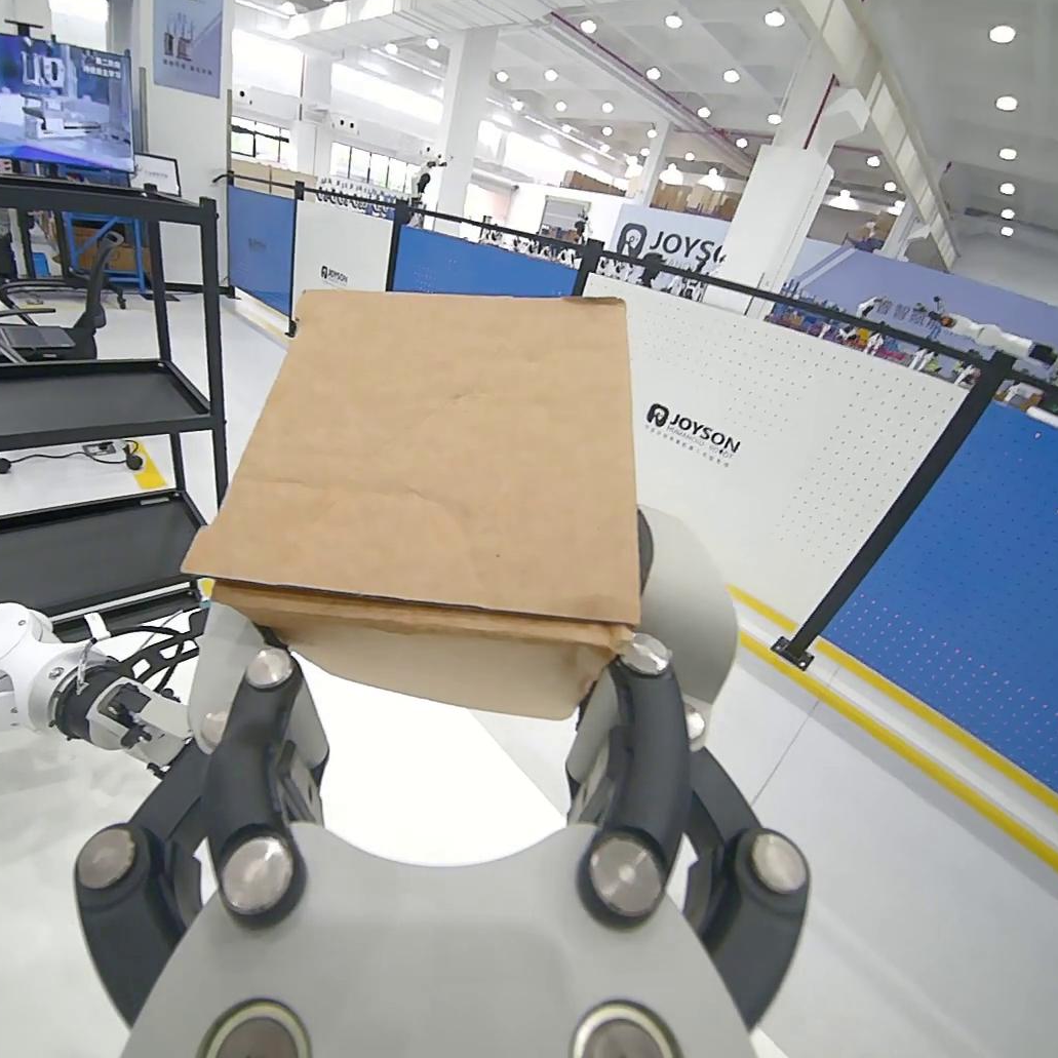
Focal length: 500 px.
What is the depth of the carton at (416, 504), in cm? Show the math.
Actual size ≈ 7.8 cm
Opposite edges: (225, 499), (636, 510)
Size in the image = √((636 - 225)² + (510 - 499)²) = 411 px
Distance = focal length × actual size / size in the image = 500 × 7.8 / 411 = 9.5 cm
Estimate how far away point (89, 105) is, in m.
2.422
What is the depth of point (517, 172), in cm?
546.2
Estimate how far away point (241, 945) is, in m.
0.052
